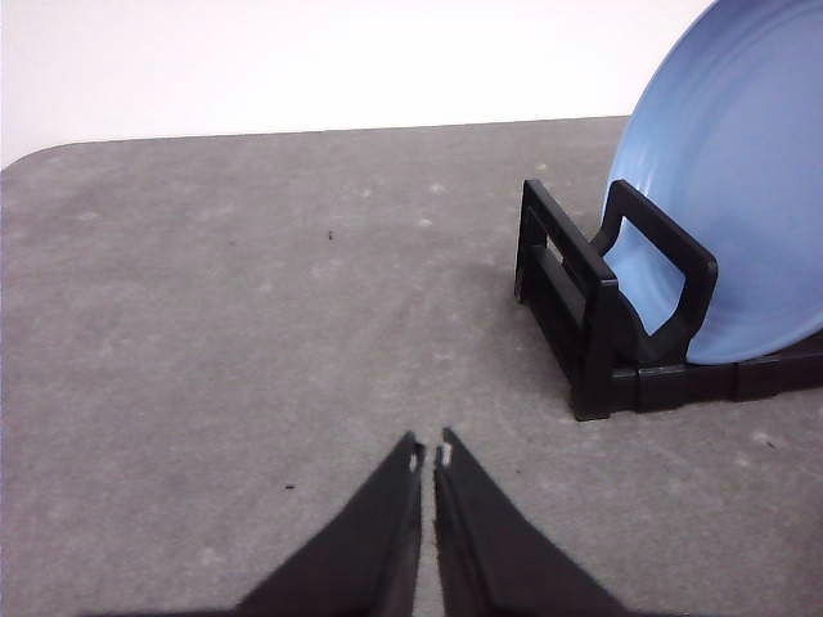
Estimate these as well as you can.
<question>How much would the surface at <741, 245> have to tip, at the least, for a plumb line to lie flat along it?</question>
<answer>22 degrees</answer>
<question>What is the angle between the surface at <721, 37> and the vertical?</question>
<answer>1 degree</answer>
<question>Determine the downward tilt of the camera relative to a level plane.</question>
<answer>34 degrees</answer>
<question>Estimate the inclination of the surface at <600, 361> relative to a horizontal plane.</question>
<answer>90 degrees</answer>
